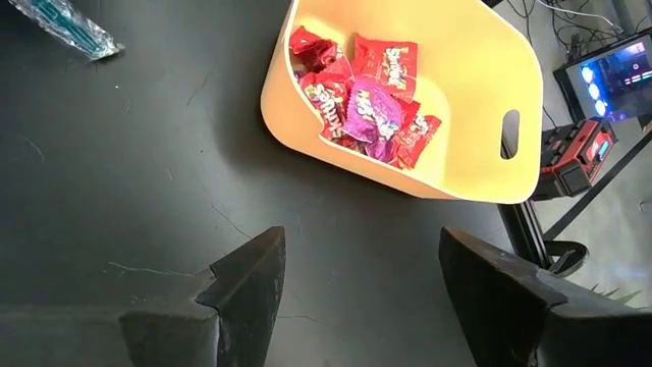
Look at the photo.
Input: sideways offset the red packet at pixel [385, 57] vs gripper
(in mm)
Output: right: 48 millimeters
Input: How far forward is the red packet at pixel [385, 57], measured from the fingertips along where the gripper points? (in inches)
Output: approx. 11.3 inches
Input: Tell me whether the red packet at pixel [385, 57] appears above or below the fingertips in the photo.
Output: above
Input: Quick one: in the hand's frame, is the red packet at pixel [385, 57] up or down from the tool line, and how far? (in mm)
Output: up: 60 millimeters
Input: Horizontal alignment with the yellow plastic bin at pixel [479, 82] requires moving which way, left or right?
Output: right
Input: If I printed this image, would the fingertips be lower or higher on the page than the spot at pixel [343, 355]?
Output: higher
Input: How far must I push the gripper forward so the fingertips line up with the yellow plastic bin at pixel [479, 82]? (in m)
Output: approx. 0.319 meters
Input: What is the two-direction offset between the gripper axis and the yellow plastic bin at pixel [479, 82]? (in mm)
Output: right: 166 millimeters, up: 33 millimeters
